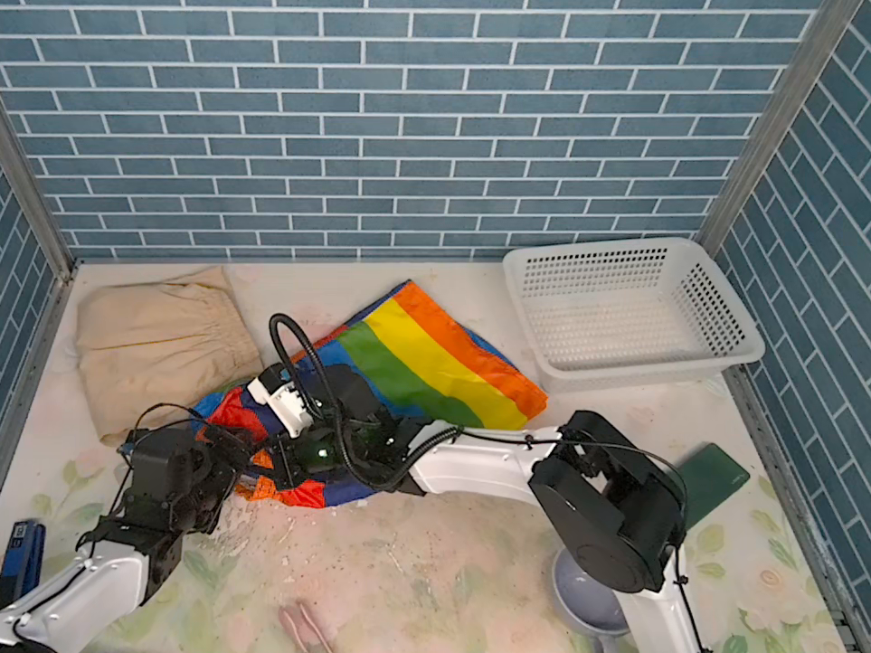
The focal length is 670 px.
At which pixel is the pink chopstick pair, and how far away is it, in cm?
(317, 633), 79.8 cm
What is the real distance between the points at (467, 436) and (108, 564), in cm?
35.1
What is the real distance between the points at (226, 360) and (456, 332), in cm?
38.3
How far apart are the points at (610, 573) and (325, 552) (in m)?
0.438
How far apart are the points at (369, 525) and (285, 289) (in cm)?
46.4
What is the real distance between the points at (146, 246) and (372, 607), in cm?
77.7
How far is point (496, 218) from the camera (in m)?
1.203
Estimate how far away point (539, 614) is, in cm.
85.2
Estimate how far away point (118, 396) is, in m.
1.014
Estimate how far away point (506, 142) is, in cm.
108.0
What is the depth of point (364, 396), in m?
0.740
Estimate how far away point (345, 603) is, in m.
0.850
